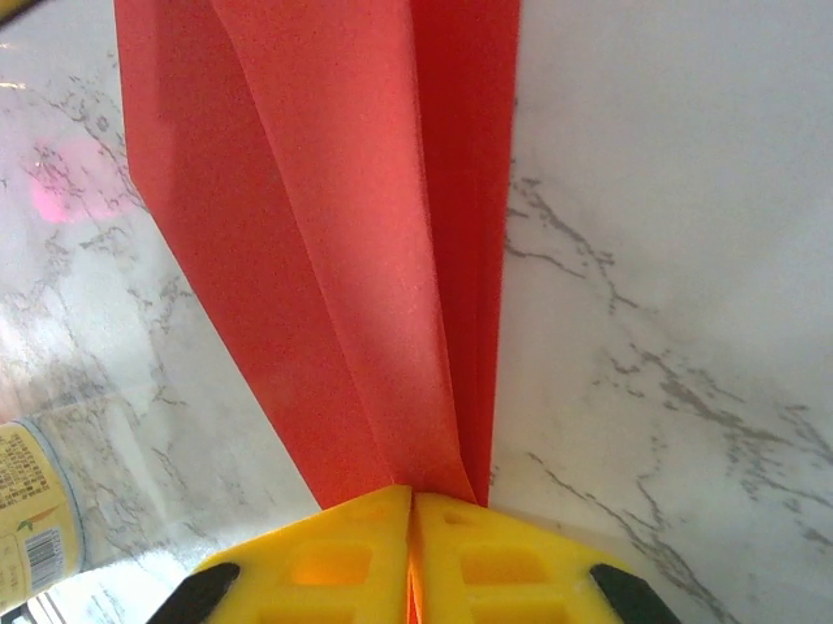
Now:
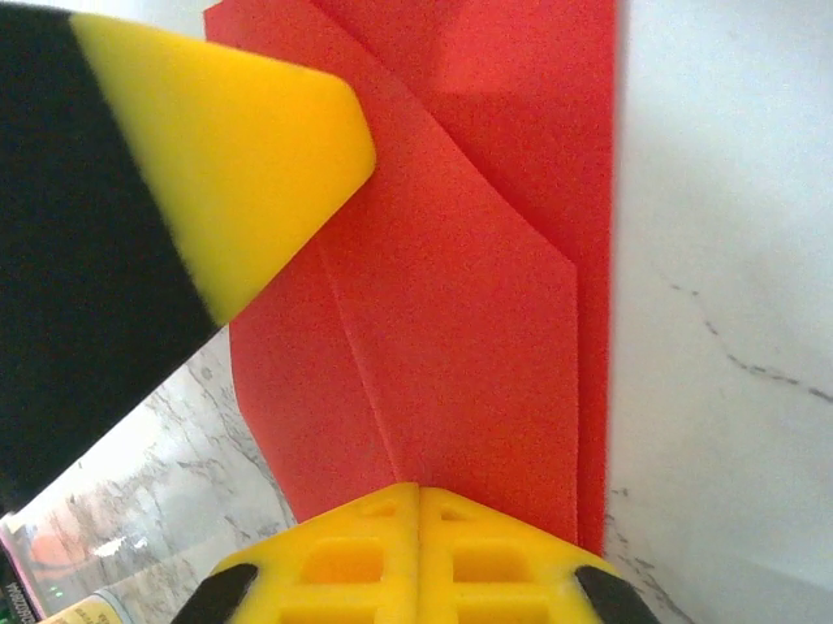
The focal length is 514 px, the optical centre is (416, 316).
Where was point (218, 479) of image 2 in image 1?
[119, 248]
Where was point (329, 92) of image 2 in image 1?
out of view
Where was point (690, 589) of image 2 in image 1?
[574, 195]
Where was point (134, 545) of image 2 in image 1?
[45, 358]
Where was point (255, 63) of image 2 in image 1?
out of view
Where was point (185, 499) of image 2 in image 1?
[89, 285]
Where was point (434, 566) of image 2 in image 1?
on the gripper
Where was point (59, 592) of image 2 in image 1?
out of view
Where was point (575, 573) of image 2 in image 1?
on the gripper
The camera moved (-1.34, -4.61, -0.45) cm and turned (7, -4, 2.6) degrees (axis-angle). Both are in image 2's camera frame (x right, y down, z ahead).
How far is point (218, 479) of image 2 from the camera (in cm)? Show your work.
Same point in image 1: (119, 248)
Lens distortion: small
Corrected for the turn = (119, 248) rotated by (-7, 4, -2.6) degrees = (166, 325)
Disparity in y = 325 - 479 = -154 px
Pixels from centre = 325 - 316 = 9 px
Depth = (focal length · move down - pixels from centre · move ahead) / disparity = (514 · (-4.61) - 9 · (-0.45)) / (-154) = (-2369.54 - (-4.05)) / (-154) = -2365.49 / (-154) = 15.4 cm
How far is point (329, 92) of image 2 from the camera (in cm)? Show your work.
Same point in image 1: out of view, so can't triangulate
Depth ≈ 7.5 cm
